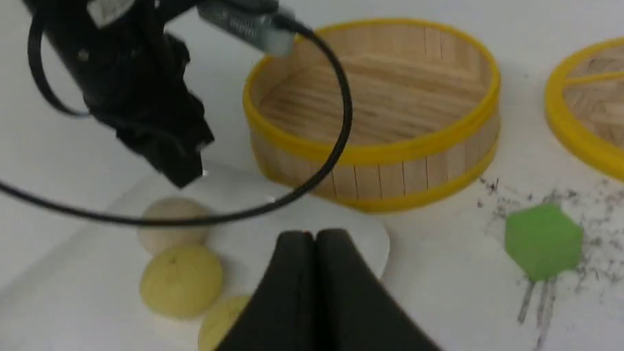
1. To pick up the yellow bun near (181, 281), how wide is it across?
5.3 cm wide.
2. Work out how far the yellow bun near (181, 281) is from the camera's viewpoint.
The depth is 40.1 cm.
